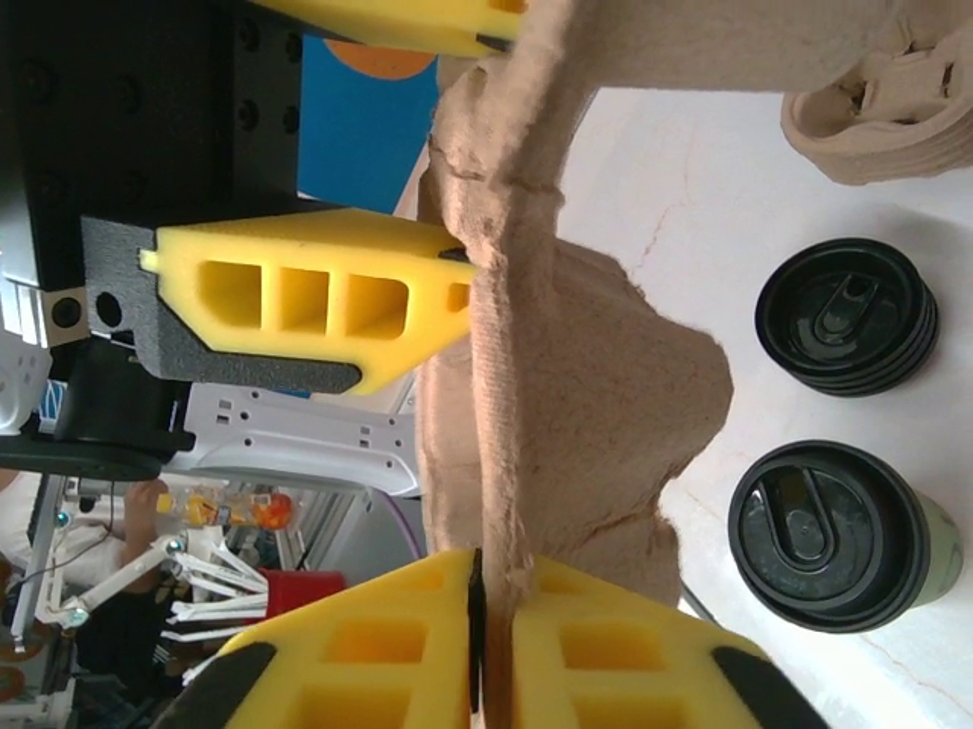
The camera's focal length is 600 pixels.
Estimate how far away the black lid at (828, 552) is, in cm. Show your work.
True size ≈ 8.5 cm
Edges: (828, 442), (828, 631)
Size in the image = 631 - 442 = 189 px
Distance from the camera = focal length * true size / size in the image = 600 * 8.5 / 189 = 27.0 cm
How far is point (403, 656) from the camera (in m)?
0.07
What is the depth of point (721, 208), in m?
0.50
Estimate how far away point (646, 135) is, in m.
0.59
